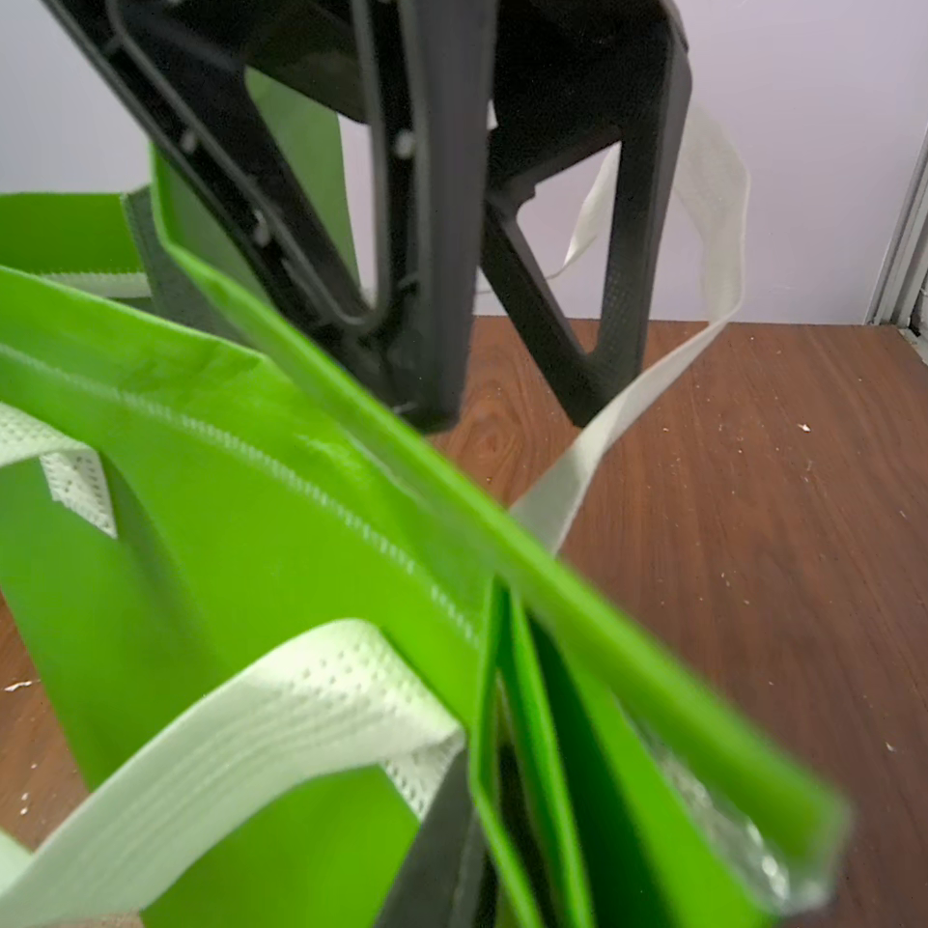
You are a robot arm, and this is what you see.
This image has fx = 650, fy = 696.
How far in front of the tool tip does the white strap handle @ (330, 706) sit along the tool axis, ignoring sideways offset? 0.3 inches
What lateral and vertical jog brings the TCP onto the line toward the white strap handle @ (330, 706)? Left by 1.1 inches and up by 0.3 inches
